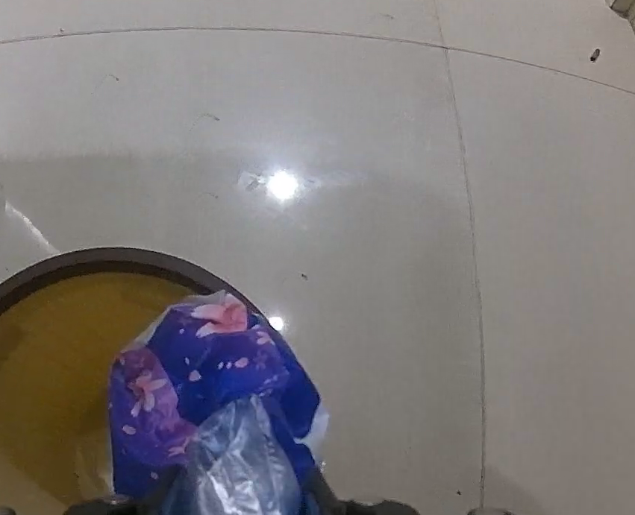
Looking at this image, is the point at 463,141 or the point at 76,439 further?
the point at 463,141

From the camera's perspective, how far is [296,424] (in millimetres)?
149

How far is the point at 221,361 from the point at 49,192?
553 mm

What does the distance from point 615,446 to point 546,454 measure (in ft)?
0.347

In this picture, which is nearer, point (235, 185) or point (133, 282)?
point (133, 282)

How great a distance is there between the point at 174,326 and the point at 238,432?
5.9 cm

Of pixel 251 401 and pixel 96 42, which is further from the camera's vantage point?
pixel 96 42

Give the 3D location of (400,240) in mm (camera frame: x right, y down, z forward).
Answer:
(96, -21, 644)

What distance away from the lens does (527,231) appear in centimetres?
67.2

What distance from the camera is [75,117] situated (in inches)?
25.98

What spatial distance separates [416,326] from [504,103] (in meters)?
0.363

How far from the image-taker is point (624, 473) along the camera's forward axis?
1.897 feet

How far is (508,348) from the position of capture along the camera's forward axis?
24.18 inches

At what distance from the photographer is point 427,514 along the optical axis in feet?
1.765

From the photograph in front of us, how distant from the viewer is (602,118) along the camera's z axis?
765 millimetres

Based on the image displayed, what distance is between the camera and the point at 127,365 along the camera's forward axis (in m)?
0.178

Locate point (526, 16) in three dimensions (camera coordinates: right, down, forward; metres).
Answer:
(0.354, -0.410, 0.824)
